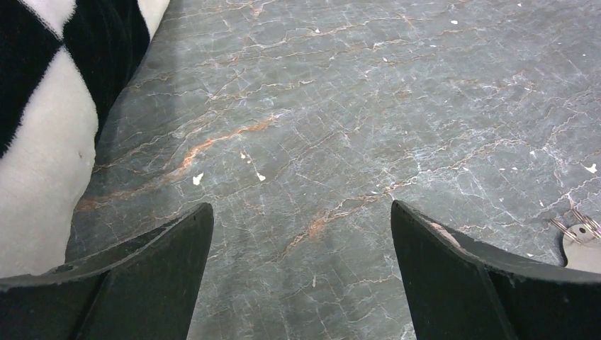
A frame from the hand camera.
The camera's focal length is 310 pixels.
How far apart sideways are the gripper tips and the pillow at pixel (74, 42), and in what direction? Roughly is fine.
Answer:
11cm to the left.
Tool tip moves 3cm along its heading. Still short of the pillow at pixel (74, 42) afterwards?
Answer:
Yes.
